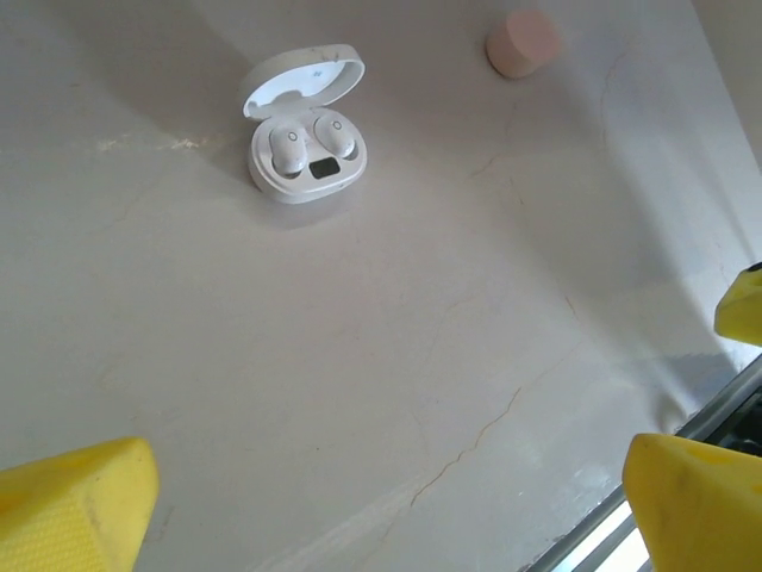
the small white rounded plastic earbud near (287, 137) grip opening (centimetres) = 1.5
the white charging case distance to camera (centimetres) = 20.4
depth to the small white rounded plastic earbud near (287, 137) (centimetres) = 20.8
